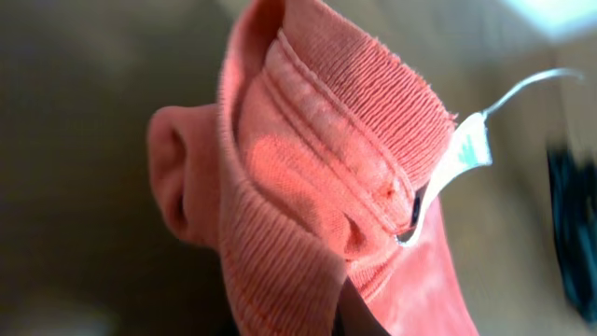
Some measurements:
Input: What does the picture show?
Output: A bunched-up piece of coral-pink fabric with a white tag hangs in front of a blurry brown background.
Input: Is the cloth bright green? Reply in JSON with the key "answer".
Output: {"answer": "no"}
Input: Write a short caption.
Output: Crumpled coral-pink cloth with a white tag.
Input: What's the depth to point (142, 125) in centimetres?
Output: 13.0
